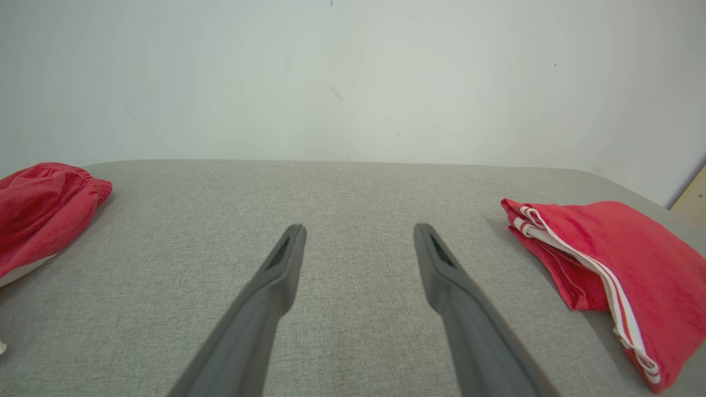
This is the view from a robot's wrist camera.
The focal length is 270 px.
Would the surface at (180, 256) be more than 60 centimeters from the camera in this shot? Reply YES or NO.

NO.

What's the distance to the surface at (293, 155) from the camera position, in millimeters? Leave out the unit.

651

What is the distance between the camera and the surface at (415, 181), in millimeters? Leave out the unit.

394

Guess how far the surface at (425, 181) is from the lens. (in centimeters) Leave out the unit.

40.2

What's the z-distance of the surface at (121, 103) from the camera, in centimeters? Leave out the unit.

54.0

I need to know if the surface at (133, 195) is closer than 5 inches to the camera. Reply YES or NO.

NO.

